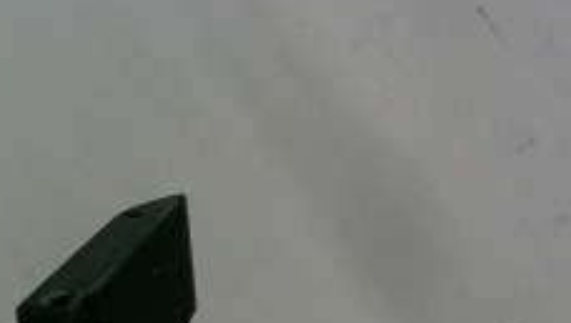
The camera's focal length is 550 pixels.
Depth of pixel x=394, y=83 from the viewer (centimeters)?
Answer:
About 17.5 centimeters
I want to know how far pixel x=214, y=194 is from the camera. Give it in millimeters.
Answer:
About 185 millimeters
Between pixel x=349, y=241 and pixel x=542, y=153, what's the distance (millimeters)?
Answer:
About 69 millimeters
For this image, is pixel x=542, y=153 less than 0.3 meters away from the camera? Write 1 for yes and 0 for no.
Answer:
1
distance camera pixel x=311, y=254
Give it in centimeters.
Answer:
About 18.1 centimeters
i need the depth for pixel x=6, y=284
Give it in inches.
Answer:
About 7.7 inches
